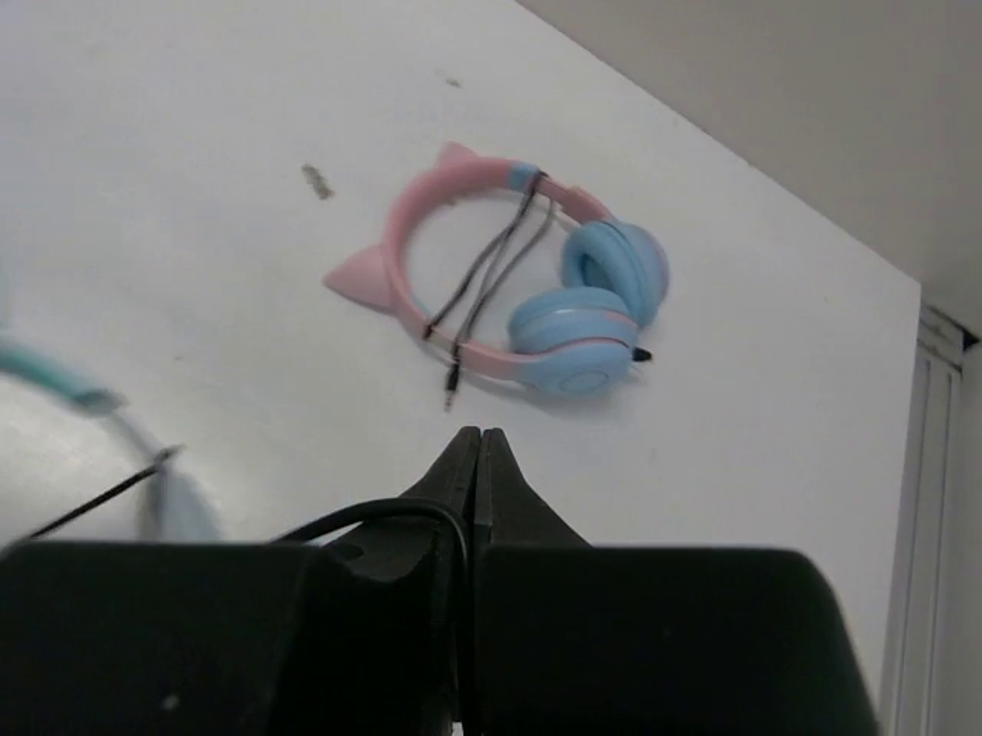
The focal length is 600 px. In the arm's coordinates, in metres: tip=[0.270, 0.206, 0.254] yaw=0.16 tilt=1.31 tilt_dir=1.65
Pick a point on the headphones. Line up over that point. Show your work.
Headphones: pixel (574, 333)
Going straight down, the gripper lands at: (376, 553)
Error right in the picture ≈ 0.104 m
Error up in the picture ≈ 0.130 m
Picture right, in the arm's axes = (cos(yaw), sin(yaw)) = (cos(0.16), sin(0.16)) = (0.987, 0.159)
Picture up, in the arm's axes = (-sin(yaw), cos(yaw)) = (-0.159, 0.987)
Move = error right × picture right + error up × picture up = 0.104 × (0.987, 0.159) + 0.130 × (-0.159, 0.987) = (0.082, 0.145) m
Target = tip + move = (0.270, 0.206) + (0.082, 0.145) = (0.352, 0.351) m
Distance to move = √(0.082² + 0.145²) = 0.167 m
Lined up to begin with (within 0.02 m)? 0.167 ≥ 0.02, so no
